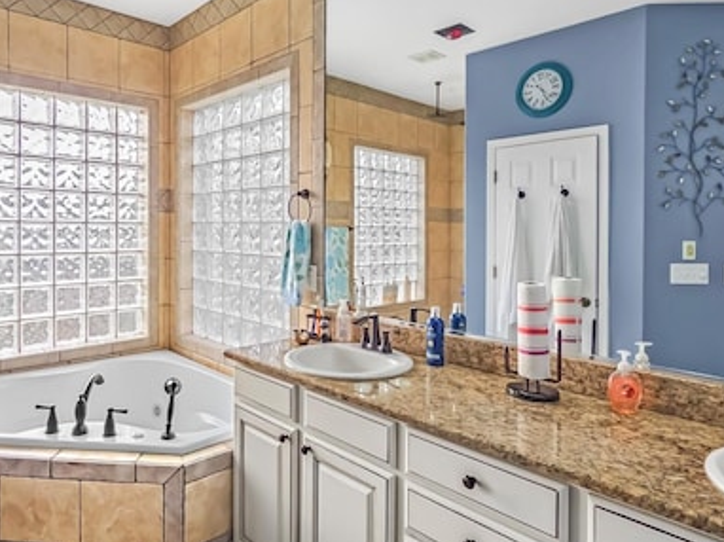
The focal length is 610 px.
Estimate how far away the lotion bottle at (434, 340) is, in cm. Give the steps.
Opposite edges: (435, 306), (435, 367)
Real size ≈ 20.4 cm
Size in the image = 367 - 306 = 61 px
Depth = focal length · real size / size in the image = 610 · 20.4 / 61 = 204.0 cm
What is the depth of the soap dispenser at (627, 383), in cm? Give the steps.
Opposite edges: (625, 349), (624, 415)
Real size ≈ 16.0 cm
Size in the image = √((625 - 624)² + (415 - 349)²) = 66 px
Depth = focal length · real size / size in the image = 610 · 16.0 / 66 = 147.9 cm
